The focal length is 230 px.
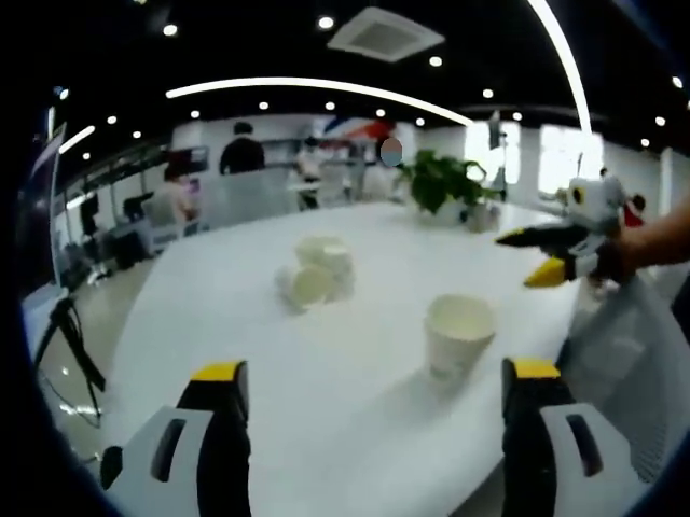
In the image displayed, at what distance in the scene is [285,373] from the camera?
240mm

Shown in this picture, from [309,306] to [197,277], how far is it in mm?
352

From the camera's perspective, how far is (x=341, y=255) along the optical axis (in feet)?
1.209

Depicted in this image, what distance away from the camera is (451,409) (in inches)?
7.55

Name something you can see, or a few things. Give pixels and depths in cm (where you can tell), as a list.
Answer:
- white table (323, 397): 21.2 cm
- paper cup (458, 337)

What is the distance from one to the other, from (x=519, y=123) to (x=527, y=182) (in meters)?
1.548

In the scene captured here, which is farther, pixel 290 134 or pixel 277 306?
pixel 290 134

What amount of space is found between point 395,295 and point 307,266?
161 mm

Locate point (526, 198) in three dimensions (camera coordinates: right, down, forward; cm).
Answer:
(381.7, -159.3, 441.8)

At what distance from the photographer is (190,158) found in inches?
76.08

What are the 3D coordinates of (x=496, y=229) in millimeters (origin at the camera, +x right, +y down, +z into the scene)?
(526, -143, 834)

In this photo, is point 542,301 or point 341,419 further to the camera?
point 542,301

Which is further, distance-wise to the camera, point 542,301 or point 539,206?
point 539,206

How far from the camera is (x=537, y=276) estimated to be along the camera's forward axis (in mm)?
190

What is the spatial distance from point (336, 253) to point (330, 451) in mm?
286

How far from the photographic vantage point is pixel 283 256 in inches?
23.07

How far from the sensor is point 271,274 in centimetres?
48.8

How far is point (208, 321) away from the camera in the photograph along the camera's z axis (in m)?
0.316
